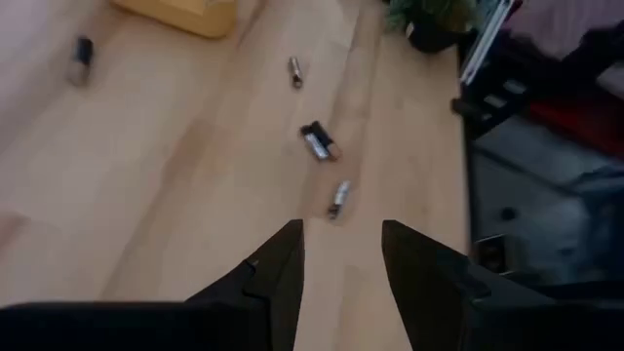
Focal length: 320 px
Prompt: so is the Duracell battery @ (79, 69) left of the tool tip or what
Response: yes

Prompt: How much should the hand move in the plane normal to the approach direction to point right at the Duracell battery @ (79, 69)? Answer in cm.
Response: left by 23 cm, up by 5 cm

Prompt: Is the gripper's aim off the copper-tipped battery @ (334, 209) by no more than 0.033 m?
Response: no

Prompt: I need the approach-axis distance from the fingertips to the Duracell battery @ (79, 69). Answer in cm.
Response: 21 cm

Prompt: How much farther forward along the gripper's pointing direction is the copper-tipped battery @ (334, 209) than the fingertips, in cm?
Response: 19 cm

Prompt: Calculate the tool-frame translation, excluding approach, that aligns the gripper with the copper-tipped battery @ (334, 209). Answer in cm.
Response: right by 1 cm, down by 8 cm

